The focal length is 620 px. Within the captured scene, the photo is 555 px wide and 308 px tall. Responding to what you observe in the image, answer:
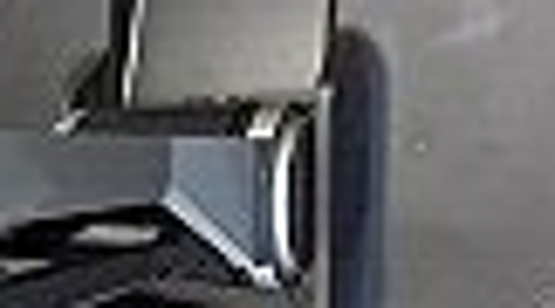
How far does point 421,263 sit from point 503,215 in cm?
5.5

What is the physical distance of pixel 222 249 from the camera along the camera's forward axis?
0.325m

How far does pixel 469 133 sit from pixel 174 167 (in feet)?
0.662

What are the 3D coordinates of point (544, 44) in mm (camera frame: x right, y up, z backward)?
(155, 64, -403)

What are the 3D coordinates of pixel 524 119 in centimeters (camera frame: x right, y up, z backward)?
(14.4, 1.9, -39.9)

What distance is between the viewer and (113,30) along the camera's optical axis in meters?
0.521

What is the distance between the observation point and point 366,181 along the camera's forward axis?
0.408 m

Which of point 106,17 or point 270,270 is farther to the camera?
point 106,17

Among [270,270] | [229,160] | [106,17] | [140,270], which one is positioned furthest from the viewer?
[106,17]

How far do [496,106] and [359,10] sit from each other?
0.107 metres

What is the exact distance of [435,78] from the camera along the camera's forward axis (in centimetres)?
41.5

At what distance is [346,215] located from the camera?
402 mm

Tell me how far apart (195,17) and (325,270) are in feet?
0.825

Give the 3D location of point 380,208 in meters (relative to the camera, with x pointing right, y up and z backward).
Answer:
(0.064, -0.036, -0.408)

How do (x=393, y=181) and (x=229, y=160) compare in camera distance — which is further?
(x=393, y=181)

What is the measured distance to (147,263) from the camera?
0.913ft

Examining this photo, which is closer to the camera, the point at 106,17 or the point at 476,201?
the point at 476,201

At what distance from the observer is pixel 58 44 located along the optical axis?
0.531 meters

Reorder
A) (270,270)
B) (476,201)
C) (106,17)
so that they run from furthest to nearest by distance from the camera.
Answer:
1. (106,17)
2. (476,201)
3. (270,270)

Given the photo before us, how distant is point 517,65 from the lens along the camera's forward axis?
406 mm

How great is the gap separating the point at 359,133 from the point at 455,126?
0.187ft

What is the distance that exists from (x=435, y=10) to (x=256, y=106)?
0.430ft

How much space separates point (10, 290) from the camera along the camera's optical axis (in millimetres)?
199
